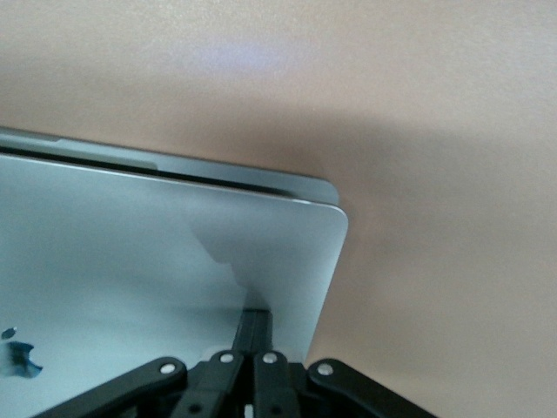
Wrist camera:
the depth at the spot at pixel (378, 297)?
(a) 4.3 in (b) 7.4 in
b

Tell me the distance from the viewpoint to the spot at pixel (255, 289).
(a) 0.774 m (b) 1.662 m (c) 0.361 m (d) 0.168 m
d

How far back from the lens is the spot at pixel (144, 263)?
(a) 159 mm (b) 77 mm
a

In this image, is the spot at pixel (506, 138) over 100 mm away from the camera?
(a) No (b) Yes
b

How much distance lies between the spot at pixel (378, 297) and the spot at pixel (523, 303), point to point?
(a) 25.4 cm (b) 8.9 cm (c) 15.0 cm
b

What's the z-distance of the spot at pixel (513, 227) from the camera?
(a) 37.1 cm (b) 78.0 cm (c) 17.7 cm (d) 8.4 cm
c

